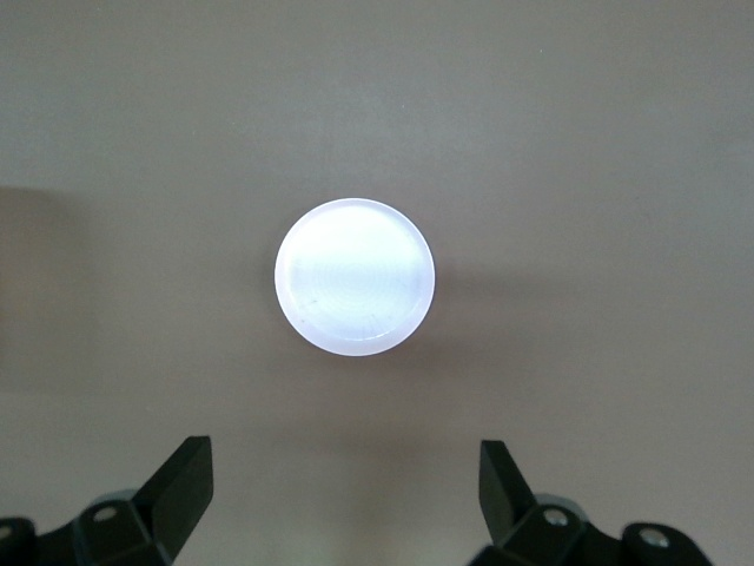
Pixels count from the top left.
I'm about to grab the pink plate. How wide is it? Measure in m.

It's about 0.187 m across.

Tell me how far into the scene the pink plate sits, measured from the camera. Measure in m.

0.546 m from the camera.

